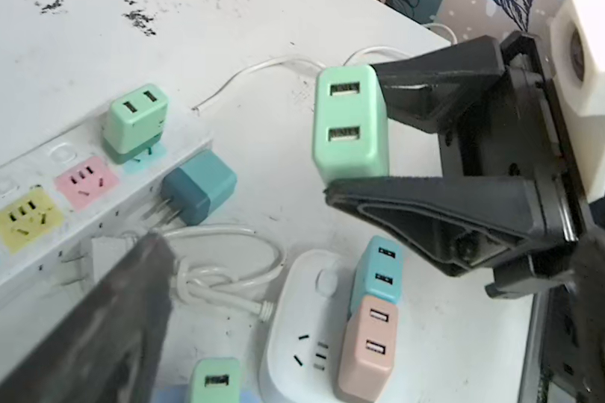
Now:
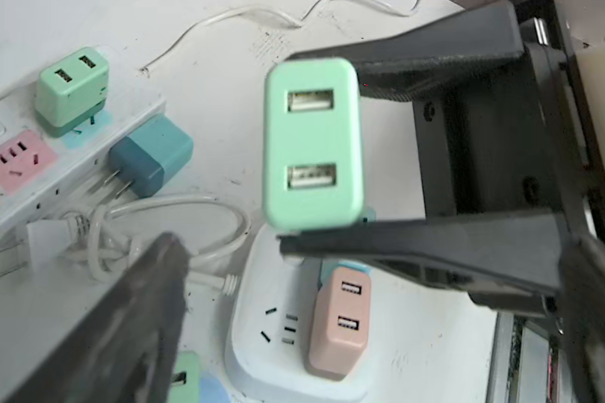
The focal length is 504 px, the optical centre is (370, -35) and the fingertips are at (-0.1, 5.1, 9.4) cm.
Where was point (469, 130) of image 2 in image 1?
[480, 156]
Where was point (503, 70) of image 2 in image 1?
[494, 91]
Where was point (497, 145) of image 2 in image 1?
[495, 156]
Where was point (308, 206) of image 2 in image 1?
[339, 150]
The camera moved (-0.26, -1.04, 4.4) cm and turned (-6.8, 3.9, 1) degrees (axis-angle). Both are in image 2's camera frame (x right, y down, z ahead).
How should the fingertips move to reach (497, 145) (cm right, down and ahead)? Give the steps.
Same point in image 1: (495, 156)
Lens distortion: small
Without the rotation = (495, 156) rotated by (6.8, -3.9, -1) degrees = (458, 86)
Disparity in y = 86 - 145 = -59 px
Pixels from centre = 86 - (-35) = 121 px
Depth = (focal length * move down - pixels from centre * move ahead) / disparity = (504 * (-1.04) - 121 * 4.4) / (-59) = (-524.16 - 532.4) / (-59) = -1056.56 / (-59) = 17.9 cm
Right of the camera ~ 4.6 cm
Down from the camera ~ 6.0 cm
From the fingertips = (right, down, depth) - fingertips = (4.6, 6.0, 17.9) - (-0.1, 5.1, 9.4) = (4.7, 0.9, 8.5) cm
Between the fingers? no
